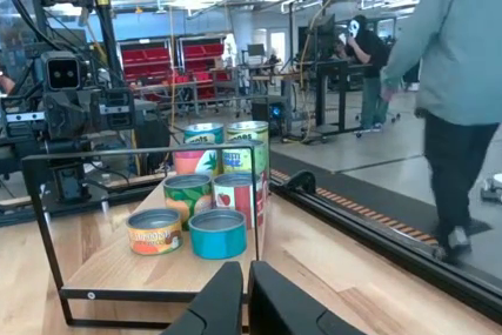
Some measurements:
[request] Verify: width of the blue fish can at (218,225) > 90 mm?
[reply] No.
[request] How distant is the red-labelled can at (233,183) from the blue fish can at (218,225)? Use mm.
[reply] 66 mm.
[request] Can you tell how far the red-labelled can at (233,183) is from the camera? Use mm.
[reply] 471 mm.
